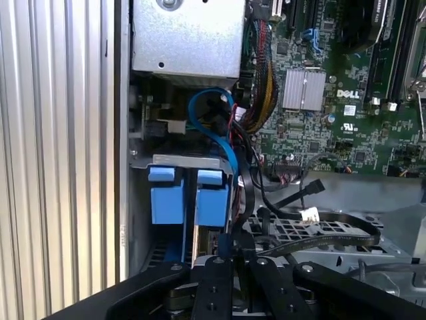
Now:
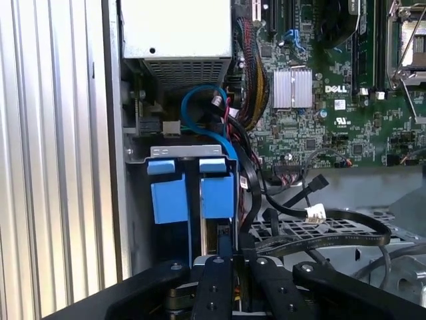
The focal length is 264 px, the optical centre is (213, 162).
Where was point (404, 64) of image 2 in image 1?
[424, 75]
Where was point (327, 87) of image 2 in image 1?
[339, 91]
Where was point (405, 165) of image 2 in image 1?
[405, 176]
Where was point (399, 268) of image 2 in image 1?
[373, 281]
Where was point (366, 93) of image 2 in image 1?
[378, 102]
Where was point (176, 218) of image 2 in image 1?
[172, 220]
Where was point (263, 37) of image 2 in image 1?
[280, 33]
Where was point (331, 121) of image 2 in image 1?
[338, 125]
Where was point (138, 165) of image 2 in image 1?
[140, 168]
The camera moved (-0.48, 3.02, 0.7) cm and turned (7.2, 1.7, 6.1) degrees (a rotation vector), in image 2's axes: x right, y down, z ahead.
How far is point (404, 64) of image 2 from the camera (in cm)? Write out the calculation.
Same point in image 1: (424, 75)
Lens distortion: small
With the camera's turn undone = (424, 75) rotated by (-7.2, -1.7, -6.1) degrees = (396, 92)
Disparity in y = 92 - 64 = 28 px
Pixels from centre = 92 - 162 = -70 px
Depth = (focal length * move down - pixels from centre * move ahead) / disparity = (264 * 3.02 - (-70) * 0.7) / 28 = (797.28 - (-49)) / 28 = 846.28 / 28 = 30.2 cm
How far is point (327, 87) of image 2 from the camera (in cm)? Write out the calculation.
Same point in image 1: (339, 91)
Lens distortion: small
With the camera's turn undone = (339, 91) rotated by (-7.2, -1.7, -6.1) degrees = (320, 114)
Disparity in y = 114 - 87 = 27 px
Pixels from centre = 114 - 162 = -48 px
Depth = (focal length * move down - pixels from centre * move ahead) / disparity = (264 * 3.02 - (-48) * 0.7) / 27 = (797.28 - (-33.6)) / 27 = 830.88 / 27 = 30.8 cm
